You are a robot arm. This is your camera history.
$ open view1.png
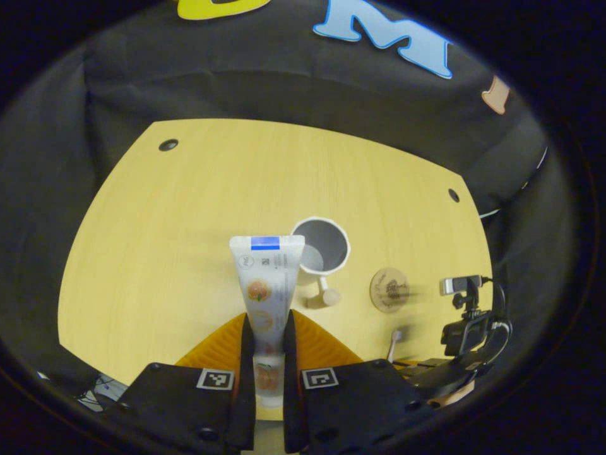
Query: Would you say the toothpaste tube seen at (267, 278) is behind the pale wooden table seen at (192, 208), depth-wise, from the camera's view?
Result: No.
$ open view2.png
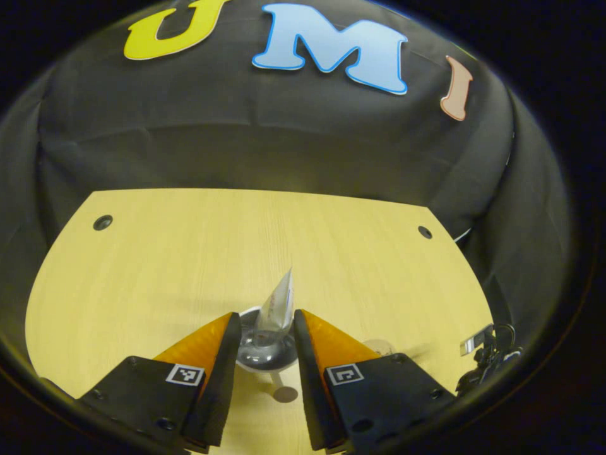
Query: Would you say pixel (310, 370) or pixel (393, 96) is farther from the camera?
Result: pixel (393, 96)
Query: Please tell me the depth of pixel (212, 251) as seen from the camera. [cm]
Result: 33.8
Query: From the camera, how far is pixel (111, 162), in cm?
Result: 34.1
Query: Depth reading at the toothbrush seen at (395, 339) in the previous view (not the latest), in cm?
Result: 31.7
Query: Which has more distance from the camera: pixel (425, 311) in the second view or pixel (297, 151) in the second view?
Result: pixel (297, 151) in the second view
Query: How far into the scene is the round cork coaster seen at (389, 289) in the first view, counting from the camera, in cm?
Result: 36.4
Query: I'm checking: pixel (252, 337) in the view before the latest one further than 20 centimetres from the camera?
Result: No.
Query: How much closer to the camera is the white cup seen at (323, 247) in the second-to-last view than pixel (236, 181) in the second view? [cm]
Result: 16.3
